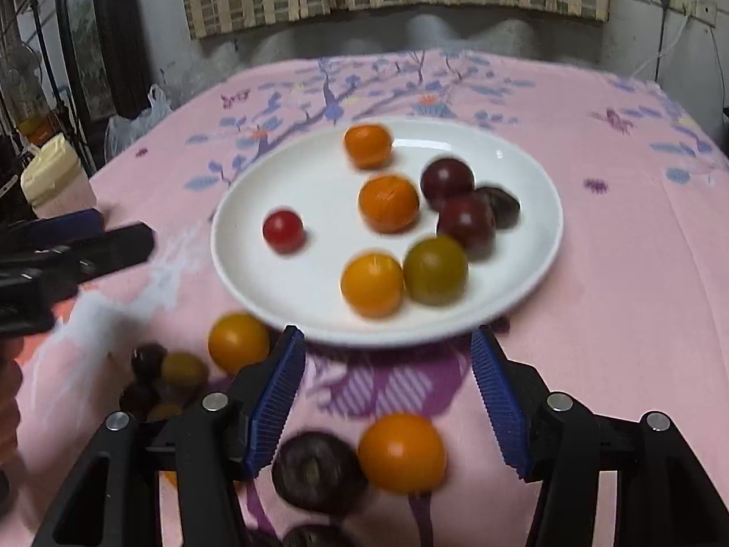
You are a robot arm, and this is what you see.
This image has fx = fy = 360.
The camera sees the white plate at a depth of 32.3 centimeters.
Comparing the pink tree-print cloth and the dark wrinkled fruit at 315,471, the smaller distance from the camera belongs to the dark wrinkled fruit.
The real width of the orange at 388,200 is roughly 4.3 centimeters.
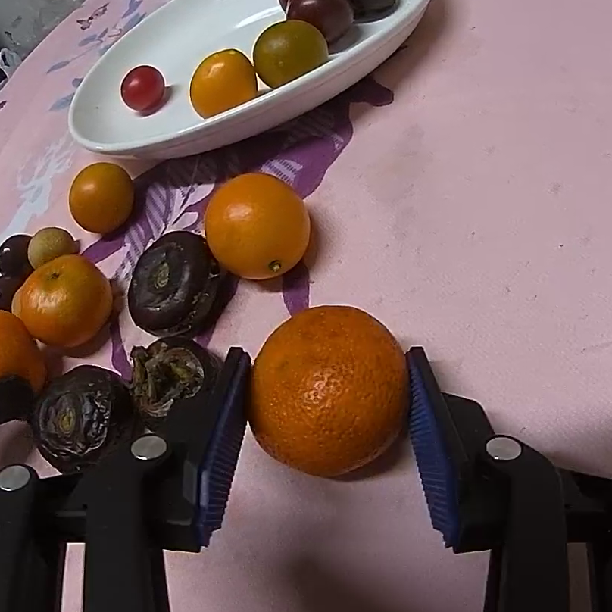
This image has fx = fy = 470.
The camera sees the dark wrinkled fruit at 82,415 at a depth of 13.6 centimeters.
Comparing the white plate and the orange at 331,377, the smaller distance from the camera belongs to the orange.
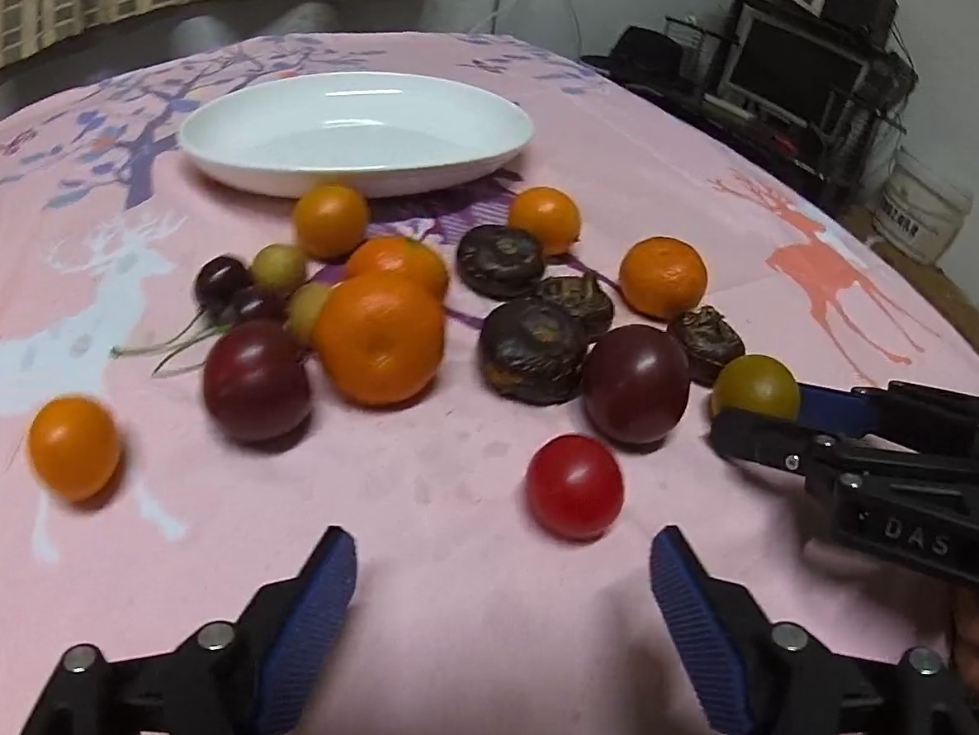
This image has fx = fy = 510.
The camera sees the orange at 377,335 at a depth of 15.6 centimeters.
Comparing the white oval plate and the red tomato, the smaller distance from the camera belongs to the red tomato.
